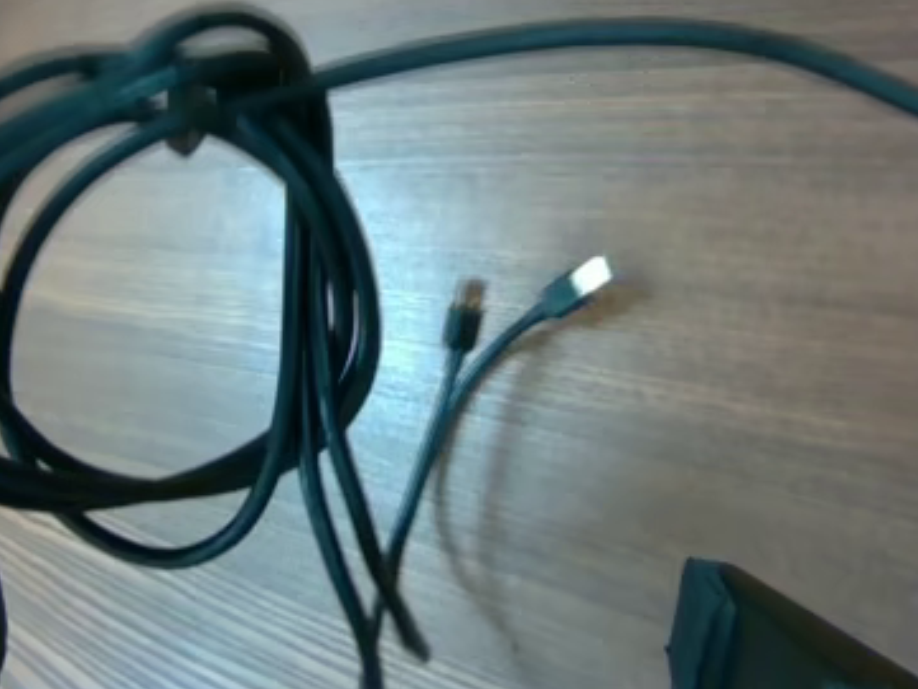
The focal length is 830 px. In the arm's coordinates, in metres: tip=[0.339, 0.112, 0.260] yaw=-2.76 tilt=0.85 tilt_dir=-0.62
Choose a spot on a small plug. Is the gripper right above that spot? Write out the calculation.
Small plug: at (570, 291)
Where the gripper would land: (715, 542)
Gap right in the picture ≈ -0.050 m
Gap up in the picture ≈ 0.107 m
Picture right, in the arm's axes = (cos(yaw), sin(yaw)) = (cos(-2.76), sin(-2.76)) = (-0.928, -0.372)
Picture up, in the arm's axes = (-sin(yaw), cos(yaw)) = (0.372, -0.928)
Move = gap right × picture right + gap up × picture up = -0.050 × (-0.928, -0.372) + 0.107 × (0.372, -0.928) = (0.086, -0.081) m
New position = tip + move = (0.339, 0.112) + (0.086, -0.081) = (0.425, 0.031) m
Length of the move = √(0.086² + (-0.081)²) = 0.118 m
Lined up (within 0.02 m)? 0.118 ≥ 0.02, so no
